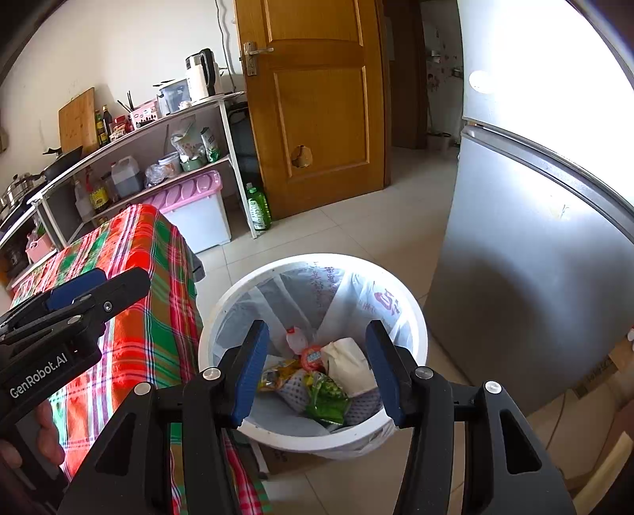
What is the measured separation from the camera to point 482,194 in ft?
1.227

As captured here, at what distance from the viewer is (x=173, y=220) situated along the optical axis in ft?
3.287

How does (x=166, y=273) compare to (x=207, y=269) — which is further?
(x=207, y=269)

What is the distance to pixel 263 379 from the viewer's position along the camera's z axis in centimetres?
29.8

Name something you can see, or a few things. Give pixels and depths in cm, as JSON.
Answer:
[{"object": "red-lidded cup", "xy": [313, 357], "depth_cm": 36.6}, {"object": "yellow wrapper", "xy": [274, 376], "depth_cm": 31.0}, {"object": "green wrapper", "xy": [327, 396], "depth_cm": 27.6}]

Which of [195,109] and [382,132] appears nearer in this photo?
[195,109]

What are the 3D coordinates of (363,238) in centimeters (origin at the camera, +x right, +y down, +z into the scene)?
(23.2, -13.6, 115.9)

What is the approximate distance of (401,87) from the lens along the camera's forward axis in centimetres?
193.0

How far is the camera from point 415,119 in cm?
221.0

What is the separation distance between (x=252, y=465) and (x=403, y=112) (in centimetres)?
286.6

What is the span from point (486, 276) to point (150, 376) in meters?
0.587

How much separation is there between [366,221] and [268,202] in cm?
53.5

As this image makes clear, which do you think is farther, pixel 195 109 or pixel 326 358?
pixel 195 109

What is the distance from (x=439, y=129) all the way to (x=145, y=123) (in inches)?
121.32

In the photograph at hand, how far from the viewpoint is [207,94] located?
0.713 m

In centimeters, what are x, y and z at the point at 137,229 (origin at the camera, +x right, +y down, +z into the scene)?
(-34.4, -7.1, 37.7)

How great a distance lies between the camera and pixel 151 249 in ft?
1.161

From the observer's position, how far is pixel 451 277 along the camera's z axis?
54.3cm
